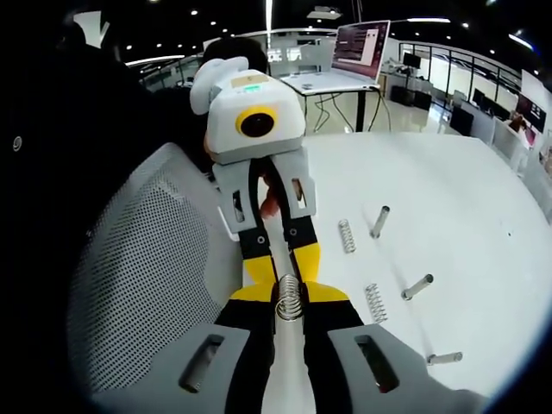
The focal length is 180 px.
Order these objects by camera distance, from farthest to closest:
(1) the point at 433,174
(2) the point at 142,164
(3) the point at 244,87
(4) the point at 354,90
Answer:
1. (4) the point at 354,90
2. (1) the point at 433,174
3. (2) the point at 142,164
4. (3) the point at 244,87

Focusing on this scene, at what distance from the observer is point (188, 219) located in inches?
8.62

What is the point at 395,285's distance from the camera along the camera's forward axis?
0.617 ft

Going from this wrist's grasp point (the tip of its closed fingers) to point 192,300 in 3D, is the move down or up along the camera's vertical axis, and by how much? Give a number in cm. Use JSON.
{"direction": "down", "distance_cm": 5.2}

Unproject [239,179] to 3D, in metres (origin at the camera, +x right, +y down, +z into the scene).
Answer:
(-0.036, -0.019, 0.146)

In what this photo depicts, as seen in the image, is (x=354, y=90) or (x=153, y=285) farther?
(x=354, y=90)

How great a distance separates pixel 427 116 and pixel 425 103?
40.2 centimetres

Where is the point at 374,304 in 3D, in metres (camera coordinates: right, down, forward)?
(0.112, 0.122, 0.178)

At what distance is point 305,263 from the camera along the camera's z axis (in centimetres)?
13.2

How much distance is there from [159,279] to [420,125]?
3.975 metres

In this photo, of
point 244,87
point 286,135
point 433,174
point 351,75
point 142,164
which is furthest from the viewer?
point 351,75

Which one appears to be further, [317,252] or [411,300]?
[411,300]

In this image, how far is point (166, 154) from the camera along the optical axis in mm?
193

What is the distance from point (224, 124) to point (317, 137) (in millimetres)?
443

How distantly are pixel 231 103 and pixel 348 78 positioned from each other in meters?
0.604

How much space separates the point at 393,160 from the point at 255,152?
1.284ft

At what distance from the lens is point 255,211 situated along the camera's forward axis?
14.5cm

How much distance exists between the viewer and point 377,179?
341mm

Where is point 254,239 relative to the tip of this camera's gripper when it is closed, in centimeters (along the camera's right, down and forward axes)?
(-2.6, -3.5, 1.1)

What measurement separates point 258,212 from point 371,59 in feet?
1.978

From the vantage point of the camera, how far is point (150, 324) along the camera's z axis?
0.110 metres

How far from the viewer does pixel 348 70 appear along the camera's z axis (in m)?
0.512

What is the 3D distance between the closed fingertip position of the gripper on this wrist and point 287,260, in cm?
12.0

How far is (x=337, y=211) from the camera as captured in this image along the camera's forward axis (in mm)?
295

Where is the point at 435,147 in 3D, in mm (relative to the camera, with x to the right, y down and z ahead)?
(506, -185, 426)

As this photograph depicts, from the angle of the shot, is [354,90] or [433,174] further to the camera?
[354,90]

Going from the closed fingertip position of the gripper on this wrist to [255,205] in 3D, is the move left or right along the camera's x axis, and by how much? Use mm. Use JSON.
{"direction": "left", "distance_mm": 26}
